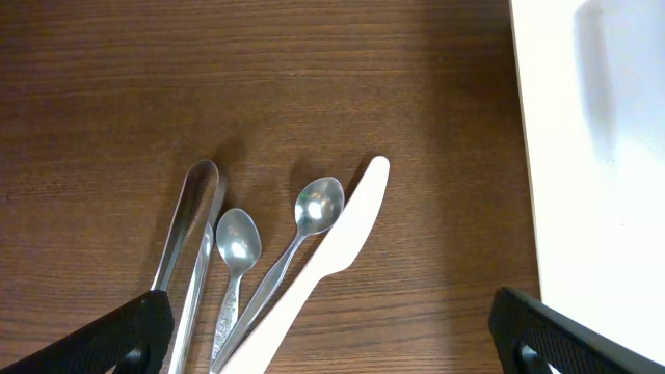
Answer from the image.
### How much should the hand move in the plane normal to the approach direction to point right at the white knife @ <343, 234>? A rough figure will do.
Go 1 centimeter to the right and 5 centimeters down.

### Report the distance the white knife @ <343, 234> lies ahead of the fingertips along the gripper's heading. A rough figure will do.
That'd be 10 centimeters.

